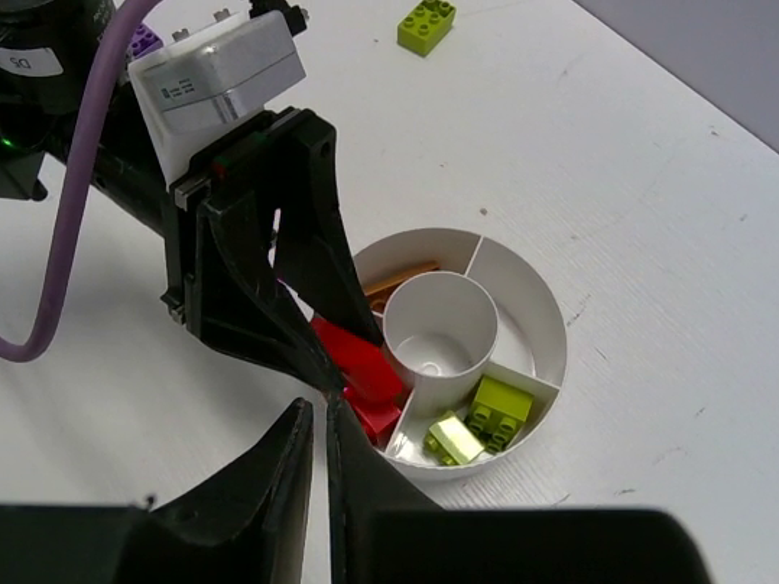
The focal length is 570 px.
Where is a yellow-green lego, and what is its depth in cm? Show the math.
Position in the image: (499, 412)
Opposite edges: (471, 406), (520, 427)
Size in the image = √((520 − 471)² + (427 − 406)²) = 53 px
Real size ≈ 3.0 cm
Distance from the camera = focal length × real size ÷ size in the image = 570 × 3.0 ÷ 53 = 32.3 cm
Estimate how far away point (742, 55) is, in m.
0.427
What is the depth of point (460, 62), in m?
0.511
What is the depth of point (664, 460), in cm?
38.3
